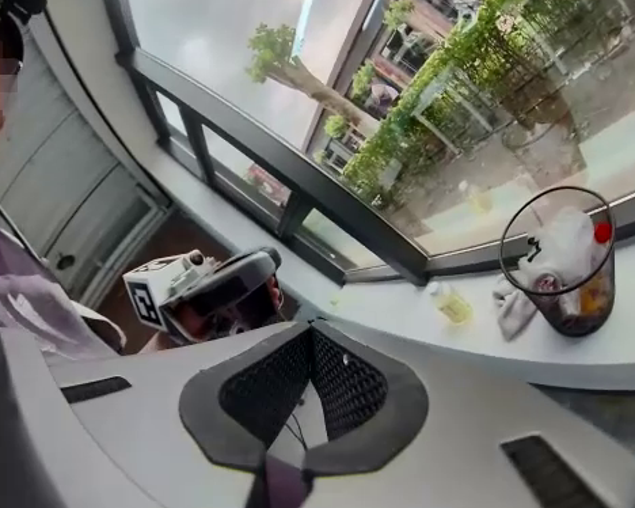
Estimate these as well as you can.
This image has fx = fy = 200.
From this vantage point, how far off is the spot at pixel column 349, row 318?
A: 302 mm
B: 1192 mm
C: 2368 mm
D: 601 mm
B
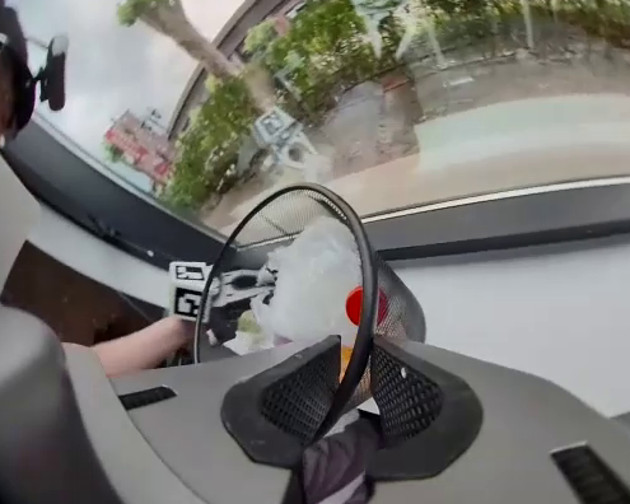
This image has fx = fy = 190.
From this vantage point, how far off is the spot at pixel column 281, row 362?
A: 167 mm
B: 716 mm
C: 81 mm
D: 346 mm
C
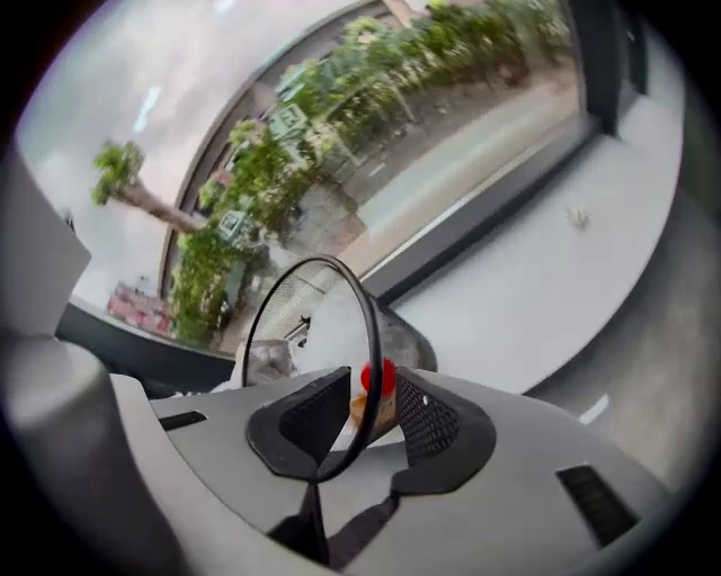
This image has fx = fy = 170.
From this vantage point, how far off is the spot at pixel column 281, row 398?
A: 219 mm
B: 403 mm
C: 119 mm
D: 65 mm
D
